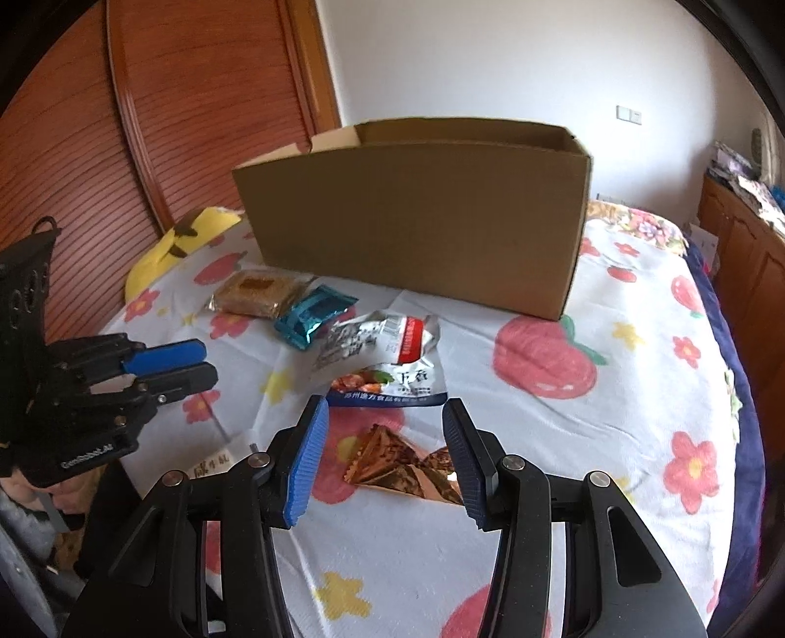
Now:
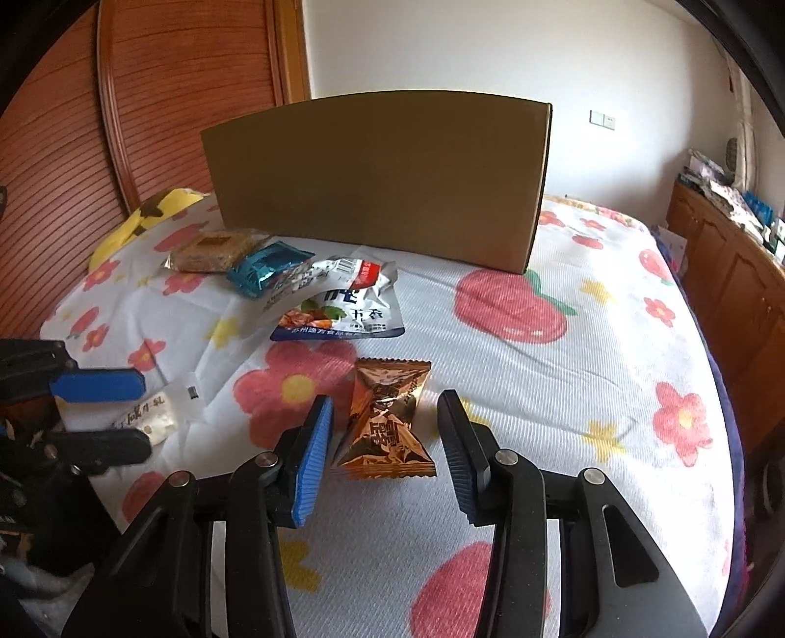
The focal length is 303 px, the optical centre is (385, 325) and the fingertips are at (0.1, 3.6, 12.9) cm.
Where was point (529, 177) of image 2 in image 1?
[567, 232]
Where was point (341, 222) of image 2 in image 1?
[382, 267]
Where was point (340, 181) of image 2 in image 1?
[380, 231]
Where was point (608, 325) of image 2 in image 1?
[635, 373]
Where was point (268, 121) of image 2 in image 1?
[302, 168]
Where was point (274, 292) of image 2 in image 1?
[324, 352]
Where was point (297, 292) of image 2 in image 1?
[348, 359]
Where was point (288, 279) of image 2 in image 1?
[337, 341]
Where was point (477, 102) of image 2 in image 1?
[515, 156]
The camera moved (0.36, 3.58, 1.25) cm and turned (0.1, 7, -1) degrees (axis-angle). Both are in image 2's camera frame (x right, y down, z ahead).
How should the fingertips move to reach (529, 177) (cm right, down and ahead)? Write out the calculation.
Same point in image 1: (567, 232)
Lens distortion: too large to triangulate
Depth by eye: about 15.2 cm
Right of the camera: about 8.7 cm
Down from the camera: about -8.9 cm
Offset = (right, down, depth) - fingertips = (8.7, -8.9, 15.2) - (0.1, 3.6, 12.9) = (8.6, -12.5, 2.3) cm
Is that point where the fingertips would close? no
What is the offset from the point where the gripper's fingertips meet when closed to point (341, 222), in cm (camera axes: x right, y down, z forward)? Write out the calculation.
Same point in image 1: (382, 267)
Lens distortion: too large to triangulate
Depth by eye: about 23.0 cm
Right of the camera: about -3.5 cm
Down from the camera: about -8.2 cm
Offset = (right, down, depth) - fingertips = (-3.5, -8.2, 23.0) - (0.1, 3.6, 12.9) = (-3.6, -11.8, 10.1) cm
Is that point where the fingertips would close? no
